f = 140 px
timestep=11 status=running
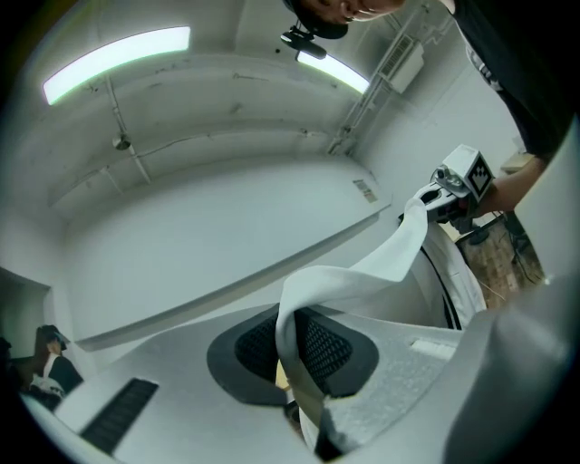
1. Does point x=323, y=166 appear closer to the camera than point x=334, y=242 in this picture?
no
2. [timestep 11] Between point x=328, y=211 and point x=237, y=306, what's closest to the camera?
point x=237, y=306
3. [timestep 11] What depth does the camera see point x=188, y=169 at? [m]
1.48 meters
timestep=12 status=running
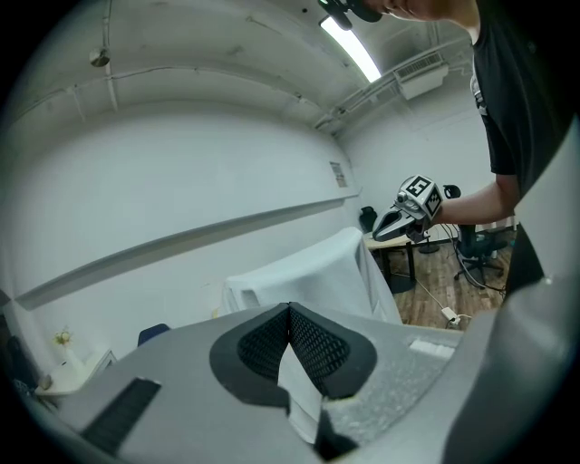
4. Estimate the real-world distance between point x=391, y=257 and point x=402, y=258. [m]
0.26 meters
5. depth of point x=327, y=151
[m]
2.46 meters
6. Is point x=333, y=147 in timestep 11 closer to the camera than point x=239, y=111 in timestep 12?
no
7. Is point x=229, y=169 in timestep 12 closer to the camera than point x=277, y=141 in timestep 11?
yes
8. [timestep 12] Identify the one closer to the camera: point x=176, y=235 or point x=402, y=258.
point x=176, y=235
